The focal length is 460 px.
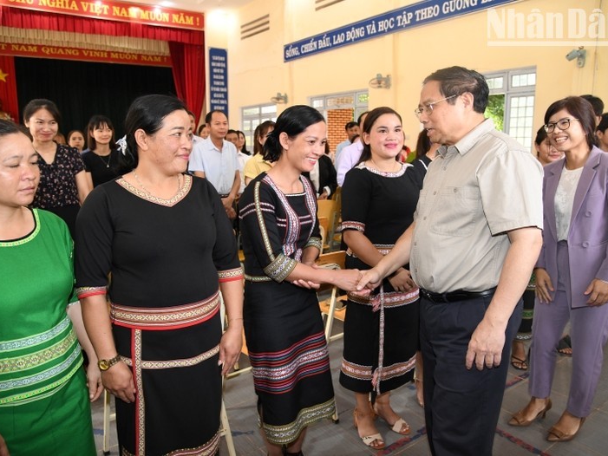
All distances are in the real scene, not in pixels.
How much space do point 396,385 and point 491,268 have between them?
114 cm

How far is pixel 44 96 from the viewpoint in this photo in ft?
43.8

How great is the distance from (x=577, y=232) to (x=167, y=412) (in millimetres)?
2051

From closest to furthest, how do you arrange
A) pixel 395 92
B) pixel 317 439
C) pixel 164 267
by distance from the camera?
pixel 164 267
pixel 317 439
pixel 395 92

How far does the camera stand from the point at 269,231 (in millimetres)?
1758

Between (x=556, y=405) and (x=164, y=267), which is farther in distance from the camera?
(x=556, y=405)

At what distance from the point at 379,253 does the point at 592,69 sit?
466 cm

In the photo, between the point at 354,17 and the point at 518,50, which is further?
the point at 354,17

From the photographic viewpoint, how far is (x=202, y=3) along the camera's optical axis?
10.4m

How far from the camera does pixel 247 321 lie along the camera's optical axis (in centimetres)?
189

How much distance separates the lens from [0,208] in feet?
4.23

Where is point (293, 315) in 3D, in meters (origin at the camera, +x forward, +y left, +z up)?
(1.87, 0.04, -0.36)

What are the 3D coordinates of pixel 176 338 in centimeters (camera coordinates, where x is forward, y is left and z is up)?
(145, 40, -35)

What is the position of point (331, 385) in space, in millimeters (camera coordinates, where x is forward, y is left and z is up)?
(1998, -119, -680)

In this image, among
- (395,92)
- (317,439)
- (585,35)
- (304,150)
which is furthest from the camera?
(395,92)

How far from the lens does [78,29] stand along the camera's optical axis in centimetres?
975

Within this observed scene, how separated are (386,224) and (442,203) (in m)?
0.67

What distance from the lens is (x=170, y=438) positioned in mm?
1470

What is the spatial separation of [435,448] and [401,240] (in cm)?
81

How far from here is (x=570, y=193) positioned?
2.36 metres

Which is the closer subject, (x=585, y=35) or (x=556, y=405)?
(x=556, y=405)

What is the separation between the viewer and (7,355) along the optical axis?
1239 mm

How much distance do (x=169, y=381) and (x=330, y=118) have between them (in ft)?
27.3
